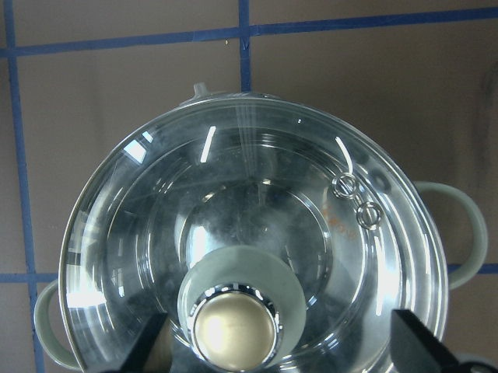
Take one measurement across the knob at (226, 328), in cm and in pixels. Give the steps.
Actual span ≈ 3.9 cm
Edge pixels: (195, 319), (276, 343)
Span in the image = √((276 - 195)² + (343 - 319)²) = 84 px
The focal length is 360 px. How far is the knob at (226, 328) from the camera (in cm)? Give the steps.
Depth = focal length · actual span / span in the image = 360 · 3.9 / 84 = 16.7 cm
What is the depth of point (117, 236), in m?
0.260
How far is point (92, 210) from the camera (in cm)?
23.6
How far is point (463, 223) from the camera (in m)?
0.342
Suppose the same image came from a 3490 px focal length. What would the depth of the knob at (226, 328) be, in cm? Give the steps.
Depth = focal length · actual span / span in the image = 3490 · 3.9 / 84 = 162.0 cm
